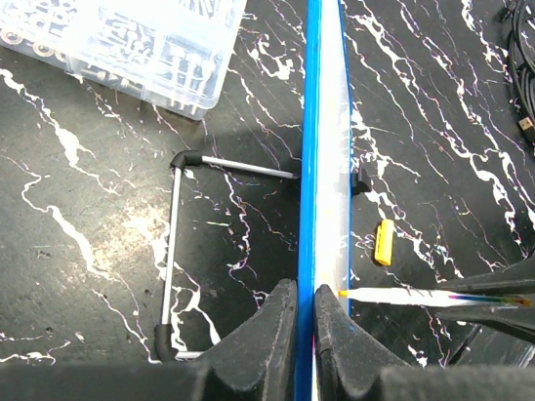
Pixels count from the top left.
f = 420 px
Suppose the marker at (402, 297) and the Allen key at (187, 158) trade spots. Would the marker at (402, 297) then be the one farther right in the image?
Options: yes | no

no

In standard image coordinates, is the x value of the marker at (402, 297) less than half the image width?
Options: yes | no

no

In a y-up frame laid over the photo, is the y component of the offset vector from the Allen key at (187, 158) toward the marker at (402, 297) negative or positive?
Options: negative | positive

negative

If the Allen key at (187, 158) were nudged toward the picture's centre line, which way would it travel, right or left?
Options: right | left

right

